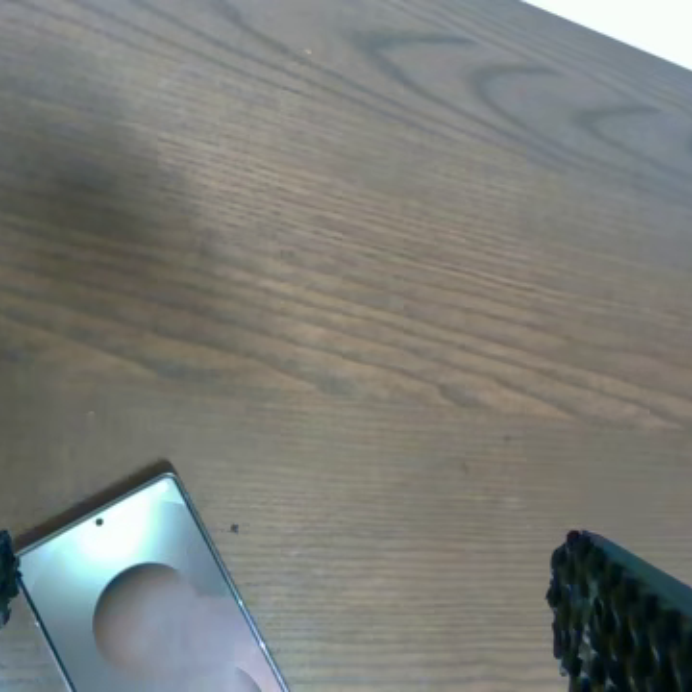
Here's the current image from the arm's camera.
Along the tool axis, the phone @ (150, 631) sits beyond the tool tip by 0.114 meters.
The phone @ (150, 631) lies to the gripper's left.
